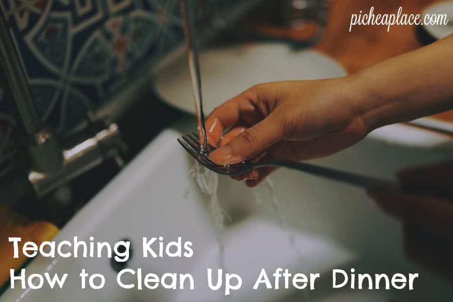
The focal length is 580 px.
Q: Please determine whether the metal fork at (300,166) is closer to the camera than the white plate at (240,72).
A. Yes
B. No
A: A
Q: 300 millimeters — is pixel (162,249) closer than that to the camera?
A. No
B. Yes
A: A
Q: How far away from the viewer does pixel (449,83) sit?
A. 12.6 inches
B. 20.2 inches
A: B
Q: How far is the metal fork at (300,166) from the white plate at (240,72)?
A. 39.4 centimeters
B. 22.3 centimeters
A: B
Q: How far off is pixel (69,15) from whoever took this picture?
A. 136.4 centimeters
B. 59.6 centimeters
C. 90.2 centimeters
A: B
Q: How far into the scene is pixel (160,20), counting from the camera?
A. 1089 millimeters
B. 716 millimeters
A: B
